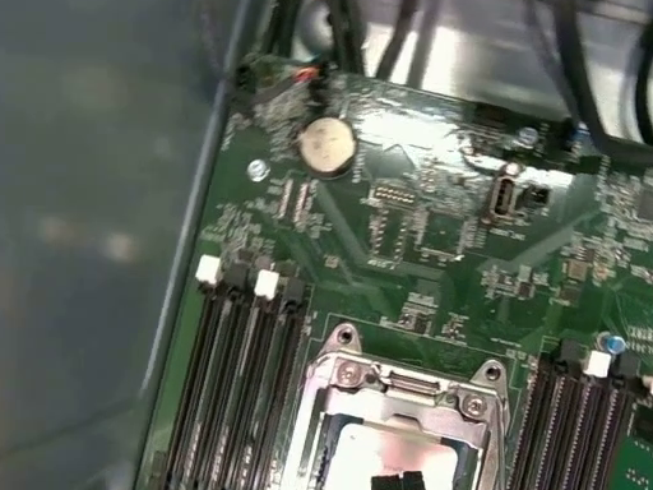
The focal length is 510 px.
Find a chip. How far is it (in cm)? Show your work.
Position in the image: (645, 428)
Edges: (643, 440), (650, 409)
Size in the image = √((650 − 643)² + (440 − 409)²) = 32 px
True size ≈ 1.1 cm
Depth = focal length × true size ÷ size in the image = 510 × 1.1 ÷ 32 = 17.5 cm
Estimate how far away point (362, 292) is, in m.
0.19
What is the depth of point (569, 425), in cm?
18.2
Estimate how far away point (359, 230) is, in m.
0.19
